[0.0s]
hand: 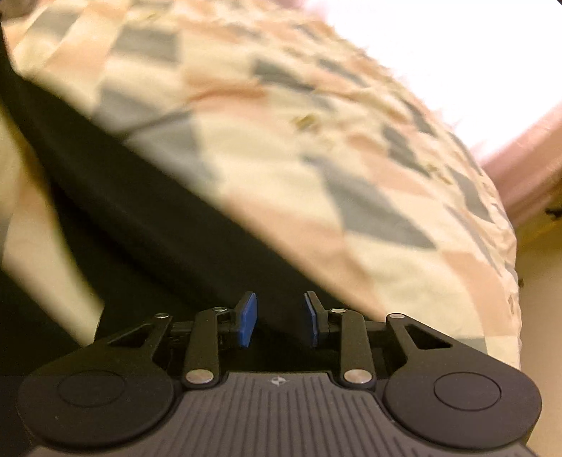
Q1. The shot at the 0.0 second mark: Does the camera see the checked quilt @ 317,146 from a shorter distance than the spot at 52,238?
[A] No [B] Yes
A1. A

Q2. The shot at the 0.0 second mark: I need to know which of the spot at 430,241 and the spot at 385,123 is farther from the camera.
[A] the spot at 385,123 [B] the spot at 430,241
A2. A

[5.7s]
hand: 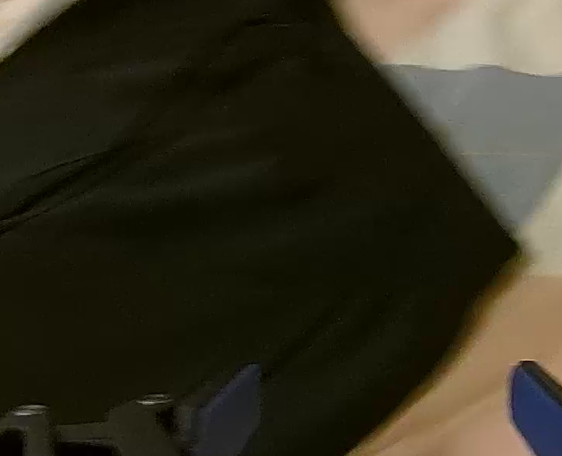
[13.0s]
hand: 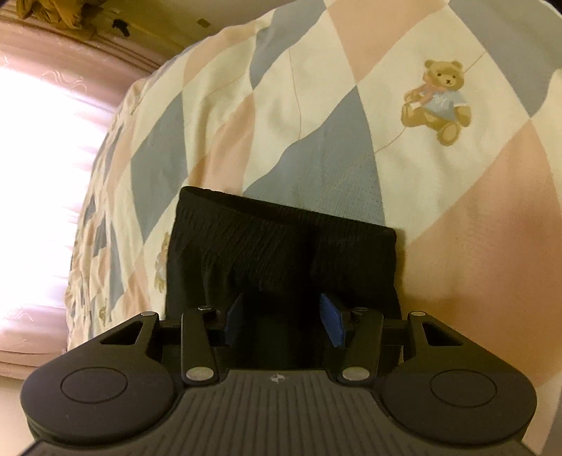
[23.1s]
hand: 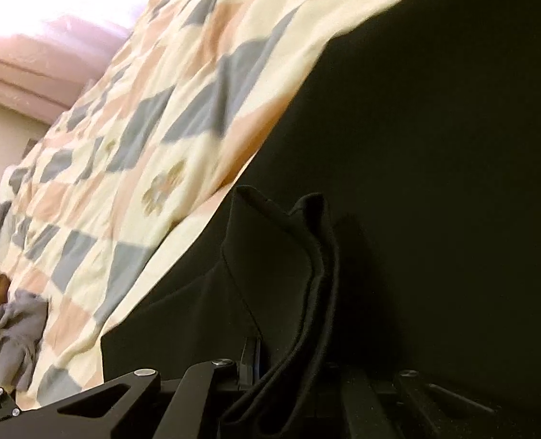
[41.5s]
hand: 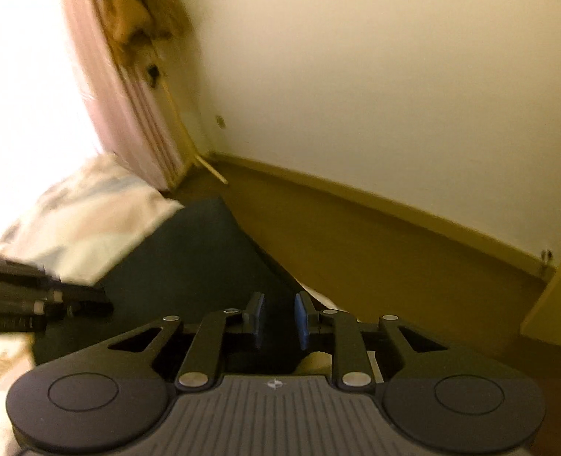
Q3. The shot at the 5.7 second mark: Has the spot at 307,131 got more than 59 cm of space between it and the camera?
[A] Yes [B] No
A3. B

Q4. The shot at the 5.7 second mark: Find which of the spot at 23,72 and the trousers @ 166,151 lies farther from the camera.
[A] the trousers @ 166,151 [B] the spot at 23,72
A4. B

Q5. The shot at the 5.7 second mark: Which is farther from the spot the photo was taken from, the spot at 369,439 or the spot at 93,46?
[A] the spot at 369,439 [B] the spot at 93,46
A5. B

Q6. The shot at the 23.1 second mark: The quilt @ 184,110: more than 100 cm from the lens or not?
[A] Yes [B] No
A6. B

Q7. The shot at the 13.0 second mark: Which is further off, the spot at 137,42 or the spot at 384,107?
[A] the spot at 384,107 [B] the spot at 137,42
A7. B

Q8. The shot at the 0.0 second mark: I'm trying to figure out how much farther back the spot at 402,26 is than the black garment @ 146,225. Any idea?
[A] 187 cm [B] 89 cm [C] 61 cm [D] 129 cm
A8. B

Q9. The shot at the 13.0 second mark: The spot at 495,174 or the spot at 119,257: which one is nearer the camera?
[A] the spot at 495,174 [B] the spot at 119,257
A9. A

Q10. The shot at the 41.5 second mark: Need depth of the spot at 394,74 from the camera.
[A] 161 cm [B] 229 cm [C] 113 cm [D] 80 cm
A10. D

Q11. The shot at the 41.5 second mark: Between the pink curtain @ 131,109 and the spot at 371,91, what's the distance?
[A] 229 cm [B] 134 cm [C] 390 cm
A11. B

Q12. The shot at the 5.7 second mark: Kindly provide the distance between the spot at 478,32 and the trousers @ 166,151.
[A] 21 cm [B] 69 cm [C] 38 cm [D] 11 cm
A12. A

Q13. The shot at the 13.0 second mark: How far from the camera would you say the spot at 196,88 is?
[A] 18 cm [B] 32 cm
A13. B

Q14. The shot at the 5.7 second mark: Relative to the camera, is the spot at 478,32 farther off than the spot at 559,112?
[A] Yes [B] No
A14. A

